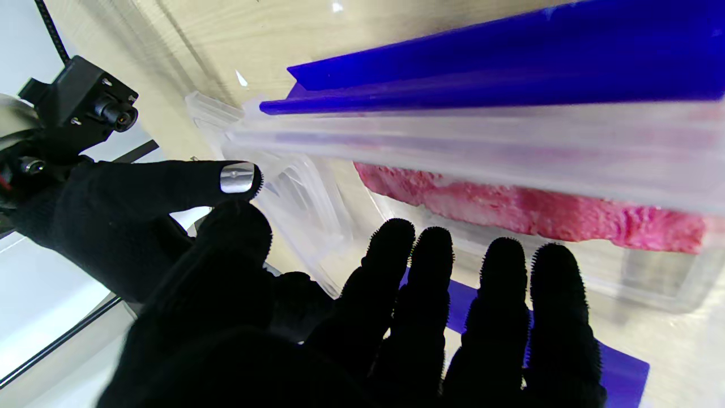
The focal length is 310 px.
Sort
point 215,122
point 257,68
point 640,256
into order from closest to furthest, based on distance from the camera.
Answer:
1. point 640,256
2. point 257,68
3. point 215,122

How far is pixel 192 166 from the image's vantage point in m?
0.136

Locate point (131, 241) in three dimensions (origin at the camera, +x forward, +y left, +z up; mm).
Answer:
(151, 117, -18)

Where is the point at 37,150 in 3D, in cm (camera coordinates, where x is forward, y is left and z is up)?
(16.4, 18.0, 3.0)

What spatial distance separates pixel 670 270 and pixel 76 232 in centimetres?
26.4

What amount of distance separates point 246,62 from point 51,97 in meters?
0.107

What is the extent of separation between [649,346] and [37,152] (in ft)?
1.092

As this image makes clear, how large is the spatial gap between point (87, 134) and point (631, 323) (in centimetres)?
31.0

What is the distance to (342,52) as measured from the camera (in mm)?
148

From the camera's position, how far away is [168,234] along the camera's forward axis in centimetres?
15.4

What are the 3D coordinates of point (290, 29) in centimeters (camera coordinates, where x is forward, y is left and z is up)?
(16.0, 4.2, 9.1)

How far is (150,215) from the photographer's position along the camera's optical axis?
0.143 meters

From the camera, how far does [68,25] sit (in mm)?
417

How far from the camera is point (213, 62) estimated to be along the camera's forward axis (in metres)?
0.230

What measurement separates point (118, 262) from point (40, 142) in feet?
0.268

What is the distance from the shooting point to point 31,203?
15.9cm

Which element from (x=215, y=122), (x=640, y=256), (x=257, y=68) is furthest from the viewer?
(x=215, y=122)

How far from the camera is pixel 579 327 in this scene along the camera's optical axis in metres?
0.094

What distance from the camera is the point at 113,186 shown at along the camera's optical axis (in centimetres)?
14.1

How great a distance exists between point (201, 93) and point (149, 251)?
184mm

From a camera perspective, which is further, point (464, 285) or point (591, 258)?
point (464, 285)

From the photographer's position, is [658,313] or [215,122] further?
[215,122]
